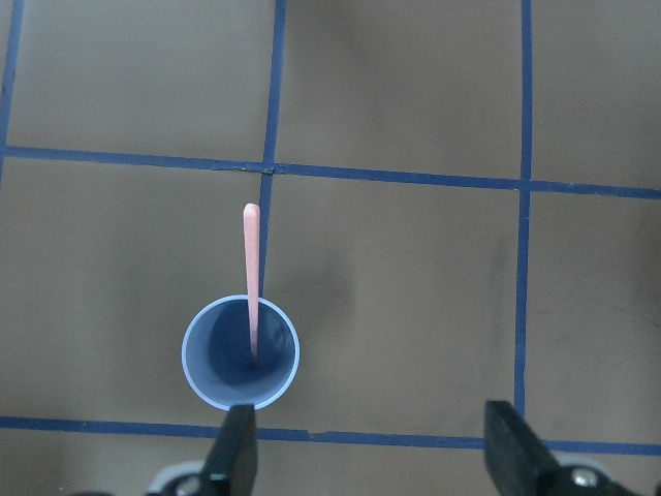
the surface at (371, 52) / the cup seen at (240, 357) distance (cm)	30.9
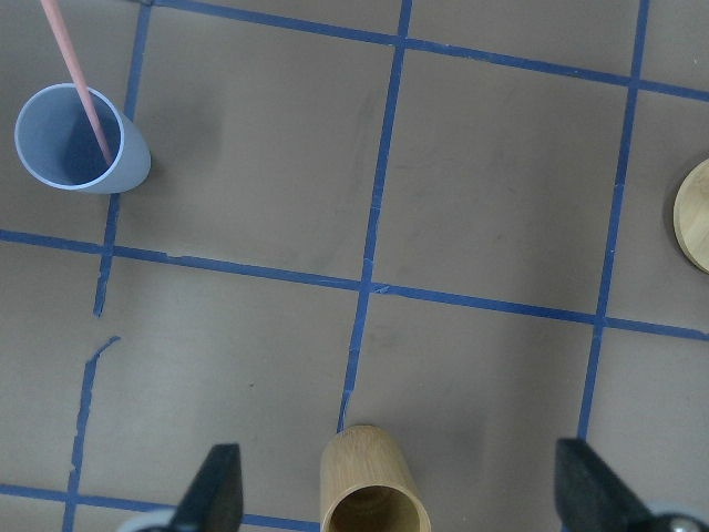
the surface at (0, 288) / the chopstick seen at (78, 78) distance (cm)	23.9
